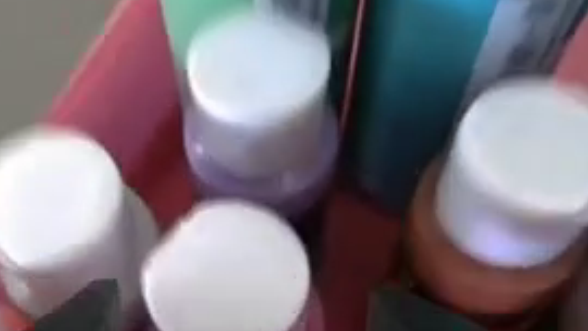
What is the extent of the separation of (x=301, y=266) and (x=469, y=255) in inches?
1.58

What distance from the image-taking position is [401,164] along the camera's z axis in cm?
20.0

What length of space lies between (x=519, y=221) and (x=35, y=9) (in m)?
1.425

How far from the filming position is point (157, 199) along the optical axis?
0.223 metres

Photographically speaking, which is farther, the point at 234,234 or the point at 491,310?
the point at 491,310

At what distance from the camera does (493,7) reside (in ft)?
0.477

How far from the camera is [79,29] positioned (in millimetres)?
1362

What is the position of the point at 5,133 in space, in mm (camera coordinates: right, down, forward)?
(-531, -59, 1237)

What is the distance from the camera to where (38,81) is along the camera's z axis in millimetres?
1298

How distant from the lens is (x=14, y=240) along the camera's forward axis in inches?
4.55

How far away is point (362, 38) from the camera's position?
18.0 centimetres

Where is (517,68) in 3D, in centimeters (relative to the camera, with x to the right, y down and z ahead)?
(4.7, -2.1, 16.3)

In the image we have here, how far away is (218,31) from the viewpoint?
0.138 m

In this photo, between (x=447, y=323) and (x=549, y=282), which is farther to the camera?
(x=549, y=282)

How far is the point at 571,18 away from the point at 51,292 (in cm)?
11.6

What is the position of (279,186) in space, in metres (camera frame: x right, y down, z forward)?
(-0.004, 0.004, 0.148)

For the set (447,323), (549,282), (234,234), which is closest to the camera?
(447,323)

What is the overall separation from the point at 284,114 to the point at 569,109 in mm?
48

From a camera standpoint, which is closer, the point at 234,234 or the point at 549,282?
the point at 234,234

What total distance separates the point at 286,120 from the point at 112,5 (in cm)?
135.1

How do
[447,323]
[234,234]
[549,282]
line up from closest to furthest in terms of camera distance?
[447,323]
[234,234]
[549,282]

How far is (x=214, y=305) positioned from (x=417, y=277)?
2.37 inches

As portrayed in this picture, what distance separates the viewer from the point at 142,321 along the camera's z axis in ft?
0.484
